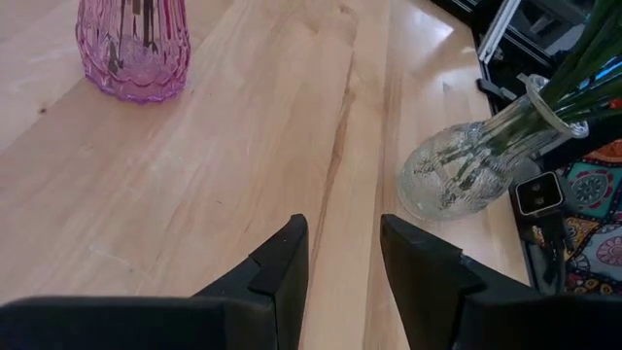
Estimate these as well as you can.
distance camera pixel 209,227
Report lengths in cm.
19.7 centimeters
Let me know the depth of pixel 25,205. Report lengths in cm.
16.2 centimeters
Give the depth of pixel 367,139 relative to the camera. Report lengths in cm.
30.4 centimeters
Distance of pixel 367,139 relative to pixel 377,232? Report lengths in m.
0.095 meters
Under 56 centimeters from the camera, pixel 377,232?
yes
